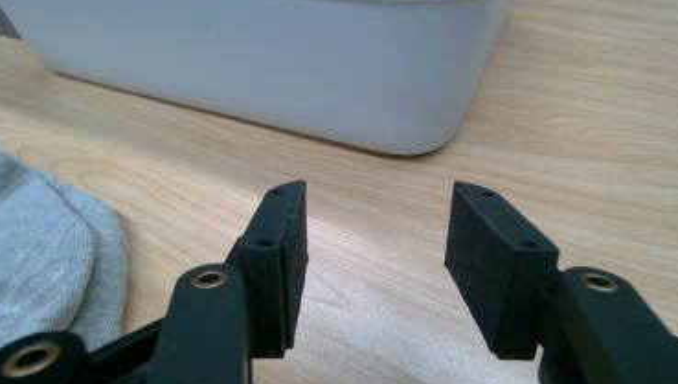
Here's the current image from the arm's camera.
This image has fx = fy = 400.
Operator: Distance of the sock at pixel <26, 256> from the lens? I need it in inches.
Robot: 6.1 inches
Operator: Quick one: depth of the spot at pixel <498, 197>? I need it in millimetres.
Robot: 91 millimetres
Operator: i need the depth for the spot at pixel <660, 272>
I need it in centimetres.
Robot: 14.5 centimetres
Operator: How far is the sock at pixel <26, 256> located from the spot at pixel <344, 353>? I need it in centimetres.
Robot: 12.9 centimetres
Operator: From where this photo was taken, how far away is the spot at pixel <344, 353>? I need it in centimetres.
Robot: 13.0 centimetres
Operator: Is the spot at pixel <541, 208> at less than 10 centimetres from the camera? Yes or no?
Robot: no
